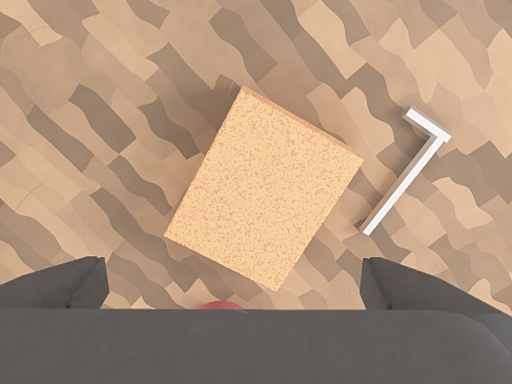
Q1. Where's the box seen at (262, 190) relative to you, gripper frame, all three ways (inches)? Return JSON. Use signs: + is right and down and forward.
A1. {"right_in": 0.5, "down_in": -0.3, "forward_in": 3.0}

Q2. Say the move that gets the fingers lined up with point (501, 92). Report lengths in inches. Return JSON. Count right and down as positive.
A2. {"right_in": 5.9, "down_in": -2.2}

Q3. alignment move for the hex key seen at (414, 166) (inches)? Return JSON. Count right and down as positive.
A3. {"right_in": 4.0, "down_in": -0.6}

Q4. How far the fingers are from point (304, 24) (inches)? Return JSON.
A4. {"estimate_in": 5.9}

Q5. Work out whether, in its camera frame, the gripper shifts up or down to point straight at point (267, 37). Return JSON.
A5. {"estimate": "up"}

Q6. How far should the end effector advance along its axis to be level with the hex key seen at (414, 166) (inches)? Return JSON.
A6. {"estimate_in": 4.0}

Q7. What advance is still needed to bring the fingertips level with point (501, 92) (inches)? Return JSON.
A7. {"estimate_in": 4.3}

